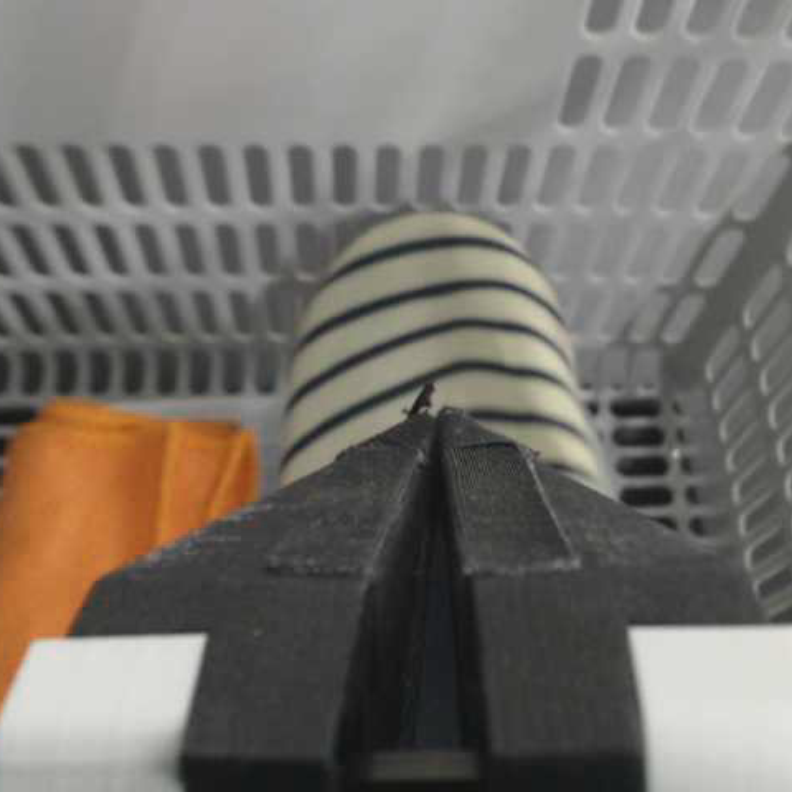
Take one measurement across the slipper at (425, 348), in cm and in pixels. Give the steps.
True span ≈ 9.8 cm
Edge pixels: (295, 344), (574, 354)
Apparent span = sqrt((574 - 295)^2 + (354 - 344)^2) = 279 px
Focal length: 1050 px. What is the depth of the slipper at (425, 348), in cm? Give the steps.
Distance from the camera = focal length * true span / apparent span = 1050 * 9.8 / 279 = 36.9 cm
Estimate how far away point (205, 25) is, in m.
0.33
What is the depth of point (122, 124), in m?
0.36
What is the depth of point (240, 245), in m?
0.41
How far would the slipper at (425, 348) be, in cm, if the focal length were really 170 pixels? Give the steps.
Distance from the camera = focal length * true span / apparent span = 170 * 9.8 / 279 = 6.0 cm
